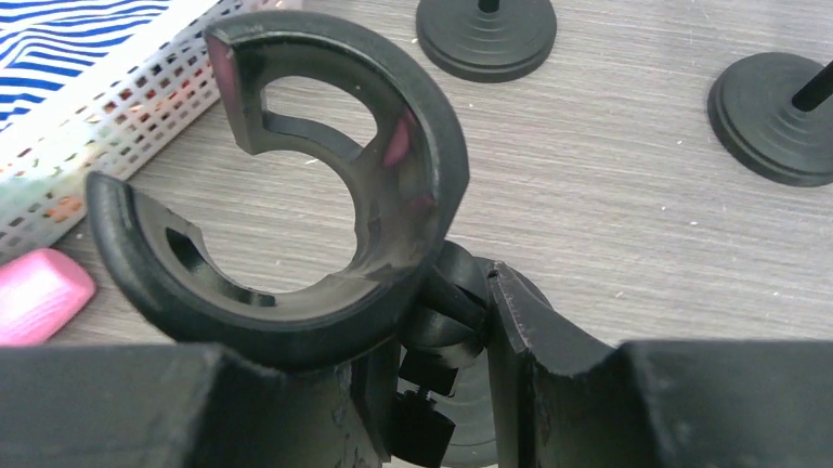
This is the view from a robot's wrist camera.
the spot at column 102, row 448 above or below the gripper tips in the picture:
Below
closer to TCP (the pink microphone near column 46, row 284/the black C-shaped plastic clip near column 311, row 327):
The black C-shaped plastic clip
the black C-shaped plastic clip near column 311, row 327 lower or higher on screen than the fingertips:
Lower
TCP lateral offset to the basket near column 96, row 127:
Left 18.6 cm
